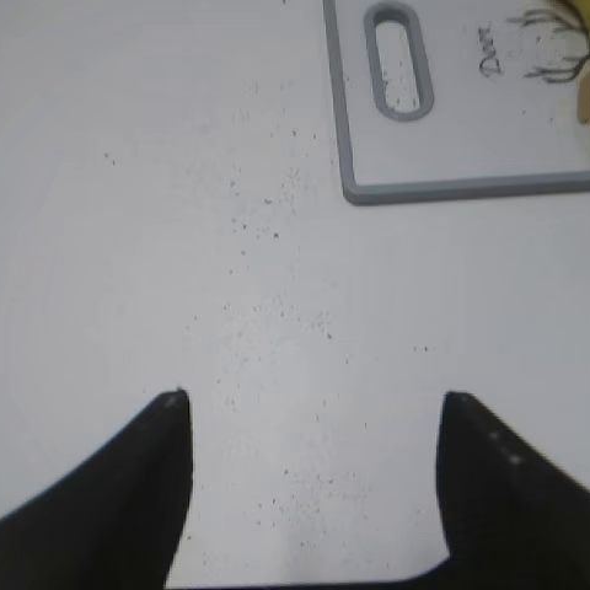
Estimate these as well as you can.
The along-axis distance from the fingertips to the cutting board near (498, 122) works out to 308 mm.
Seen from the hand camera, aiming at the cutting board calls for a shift up.
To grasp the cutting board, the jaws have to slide right.
